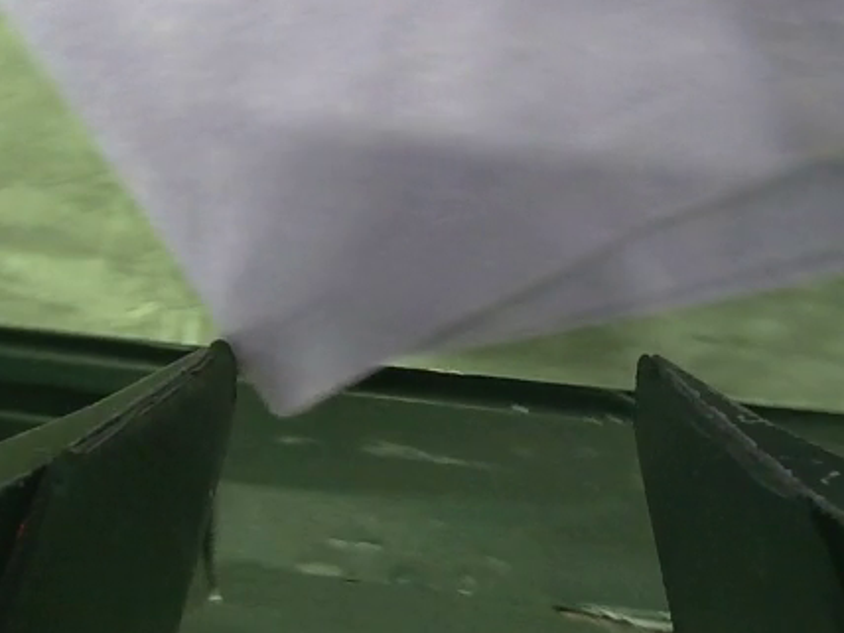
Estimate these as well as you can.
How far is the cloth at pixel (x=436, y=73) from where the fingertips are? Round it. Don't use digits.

Six centimetres.

